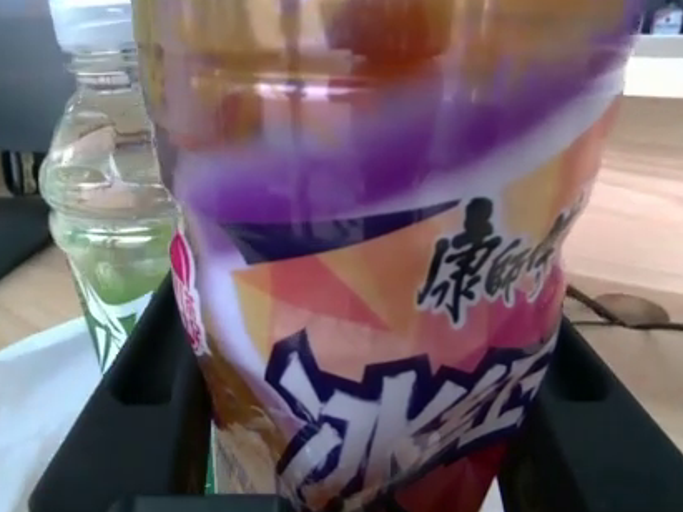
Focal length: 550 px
### Estimate depth: the tea bottle at <386, 226>. Reply in plain English.
Roughly 60 mm from the viewpoint.

### Report the depth value at the spot at <376, 344>. Reply in plain English.
It's about 67 mm away.

### how far between the tea bottle at <386, 226> and the spot at <102, 497>
Reply in plain English.
Straight line: 47 mm.

### How far is the spot at <474, 318> from the spot at <366, 371>? Reply in plain English.
Around 15 mm, point to point.

### Estimate how far the spot at <595, 315> lies from the spot at <376, 344> in the physical scene. Reply in plain English.
Approximately 368 mm.

### How far is the spot at <298, 368> away from the spot at <163, 461>? Reply in plain English.
Estimated: 21 mm.

### Estimate the distance between the camera and the spot at <163, 461>. Reply in plain English.
About 69 mm.

